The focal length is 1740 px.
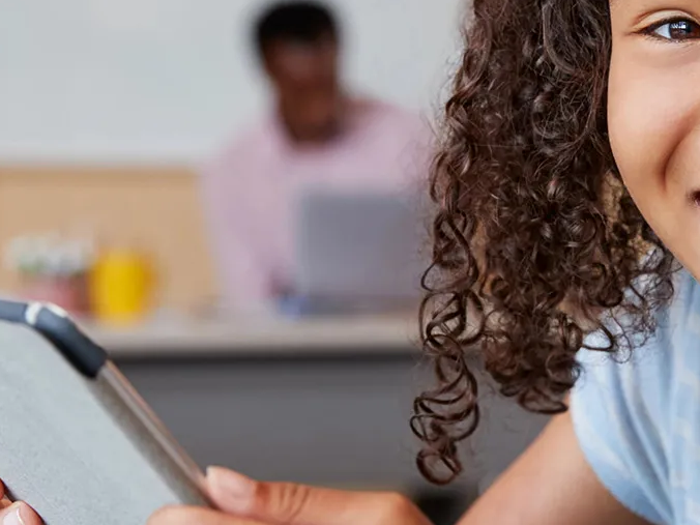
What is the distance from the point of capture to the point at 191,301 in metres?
4.99

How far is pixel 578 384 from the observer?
114 centimetres

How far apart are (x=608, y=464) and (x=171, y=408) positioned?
2.12m

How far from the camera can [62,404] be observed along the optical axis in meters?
0.64

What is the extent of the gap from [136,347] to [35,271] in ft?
2.10

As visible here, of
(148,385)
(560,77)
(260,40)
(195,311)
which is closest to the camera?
(560,77)

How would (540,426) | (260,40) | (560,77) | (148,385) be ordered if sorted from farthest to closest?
(260,40) > (148,385) > (540,426) > (560,77)

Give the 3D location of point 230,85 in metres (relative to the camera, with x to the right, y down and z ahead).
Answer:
(-0.34, -0.51, 4.97)

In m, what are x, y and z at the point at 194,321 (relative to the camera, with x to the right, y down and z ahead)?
(-0.31, 0.12, 3.46)

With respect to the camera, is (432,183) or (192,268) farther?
(192,268)

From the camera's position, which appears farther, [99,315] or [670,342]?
[99,315]

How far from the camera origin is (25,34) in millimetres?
4829

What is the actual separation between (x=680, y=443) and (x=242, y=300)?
11.9 feet

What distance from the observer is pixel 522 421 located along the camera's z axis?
1.76 m

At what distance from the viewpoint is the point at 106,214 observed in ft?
16.1

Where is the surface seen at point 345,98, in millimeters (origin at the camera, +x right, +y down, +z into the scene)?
(-12, -455, 4820)

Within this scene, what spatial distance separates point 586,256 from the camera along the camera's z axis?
42.6 inches

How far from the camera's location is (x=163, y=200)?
4958 millimetres

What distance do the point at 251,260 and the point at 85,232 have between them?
48 centimetres

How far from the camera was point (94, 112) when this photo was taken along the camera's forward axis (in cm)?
490

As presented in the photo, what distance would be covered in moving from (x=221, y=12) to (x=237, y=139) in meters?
0.40

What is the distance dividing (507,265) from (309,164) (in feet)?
12.0

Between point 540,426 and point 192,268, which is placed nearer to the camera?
point 540,426
